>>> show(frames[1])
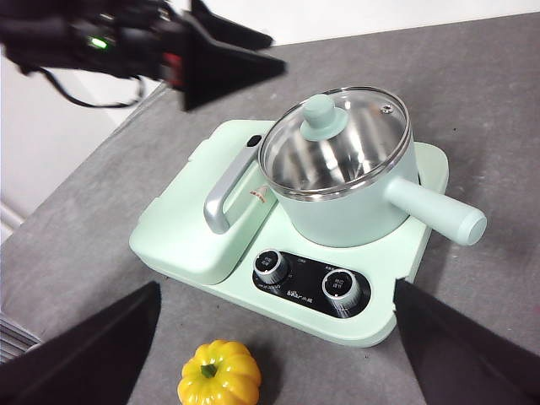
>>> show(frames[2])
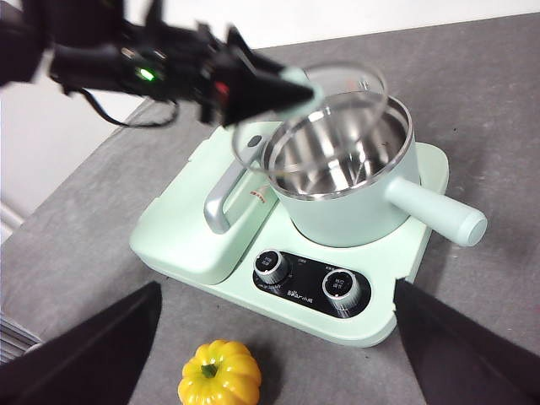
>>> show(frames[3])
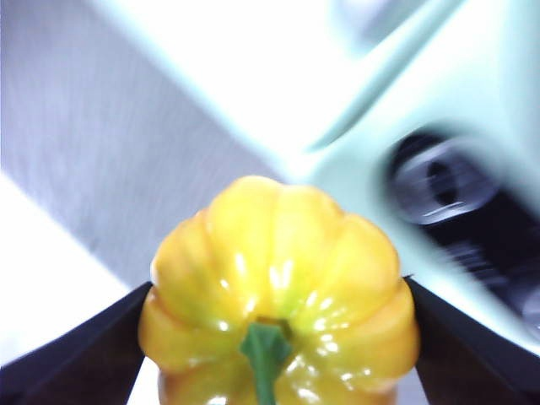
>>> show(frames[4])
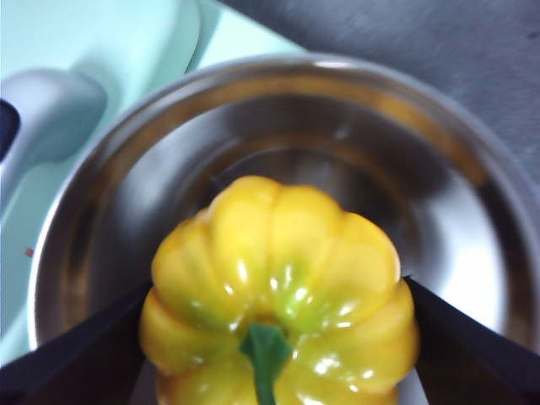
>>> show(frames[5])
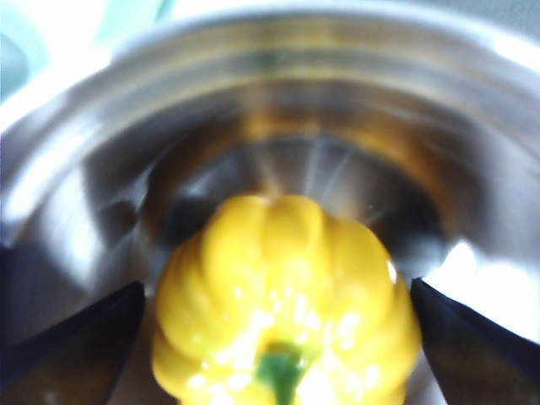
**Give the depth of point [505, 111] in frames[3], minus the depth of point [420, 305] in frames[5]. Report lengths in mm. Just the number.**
68

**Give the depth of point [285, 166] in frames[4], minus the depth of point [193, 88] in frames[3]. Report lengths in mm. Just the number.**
-78

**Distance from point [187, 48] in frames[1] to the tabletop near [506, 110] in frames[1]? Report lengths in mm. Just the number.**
440

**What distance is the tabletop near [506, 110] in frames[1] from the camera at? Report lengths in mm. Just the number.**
513

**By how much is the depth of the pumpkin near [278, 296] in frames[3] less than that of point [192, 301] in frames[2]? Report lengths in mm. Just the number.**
414

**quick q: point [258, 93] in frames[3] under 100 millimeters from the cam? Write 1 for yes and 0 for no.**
0

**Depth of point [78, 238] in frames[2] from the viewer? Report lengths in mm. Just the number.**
708

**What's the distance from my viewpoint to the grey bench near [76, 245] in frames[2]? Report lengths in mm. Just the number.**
696

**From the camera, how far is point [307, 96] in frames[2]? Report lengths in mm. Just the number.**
351

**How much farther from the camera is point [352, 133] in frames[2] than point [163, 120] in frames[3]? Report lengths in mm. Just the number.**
134

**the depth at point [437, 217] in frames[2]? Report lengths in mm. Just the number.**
310

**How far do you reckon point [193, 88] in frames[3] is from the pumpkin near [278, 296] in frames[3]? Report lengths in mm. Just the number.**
200

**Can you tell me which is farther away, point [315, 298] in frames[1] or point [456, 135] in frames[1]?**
point [456, 135] in frames[1]

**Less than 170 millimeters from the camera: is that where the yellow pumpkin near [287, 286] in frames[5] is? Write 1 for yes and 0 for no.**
1

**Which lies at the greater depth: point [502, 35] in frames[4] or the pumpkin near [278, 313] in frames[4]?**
point [502, 35] in frames[4]

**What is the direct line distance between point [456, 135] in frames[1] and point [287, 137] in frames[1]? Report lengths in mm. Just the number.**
253

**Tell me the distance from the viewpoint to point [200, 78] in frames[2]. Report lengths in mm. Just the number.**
313

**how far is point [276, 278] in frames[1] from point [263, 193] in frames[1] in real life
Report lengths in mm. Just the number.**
118

